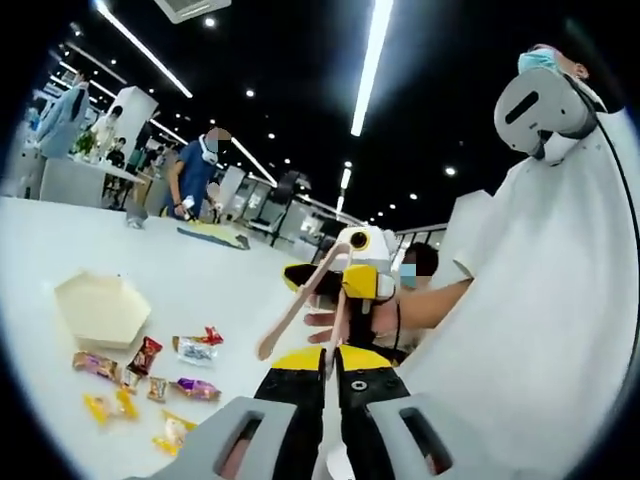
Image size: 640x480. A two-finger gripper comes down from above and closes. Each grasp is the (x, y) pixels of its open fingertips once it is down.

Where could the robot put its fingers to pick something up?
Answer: [[189, 377], [195, 406]]

